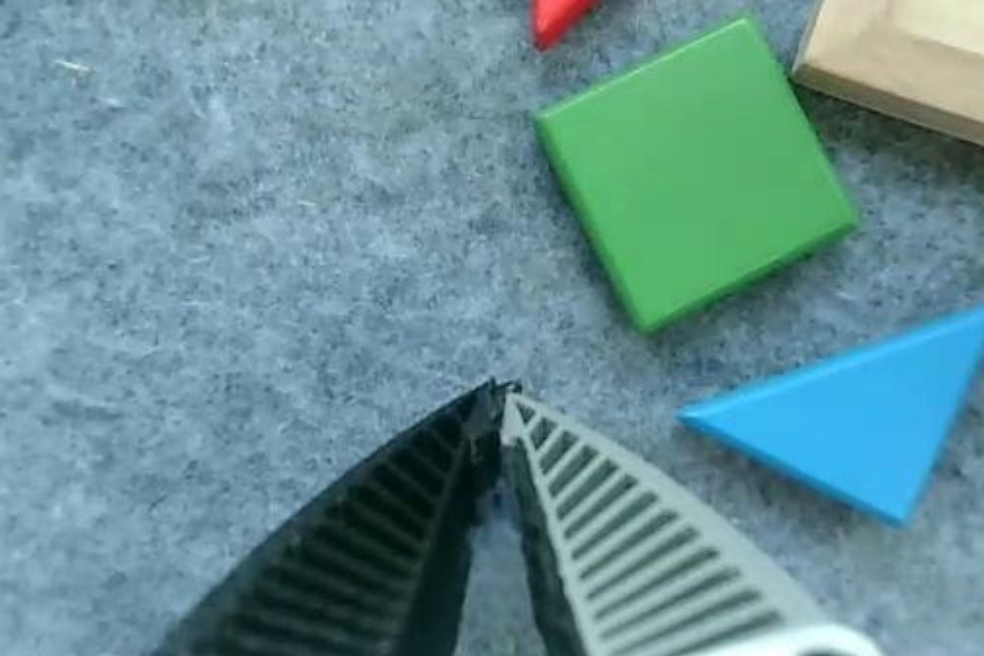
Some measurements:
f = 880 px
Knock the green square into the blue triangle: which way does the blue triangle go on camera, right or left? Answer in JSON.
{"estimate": "right"}
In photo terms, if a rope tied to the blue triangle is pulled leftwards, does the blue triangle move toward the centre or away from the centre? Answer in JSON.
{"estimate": "toward the centre"}
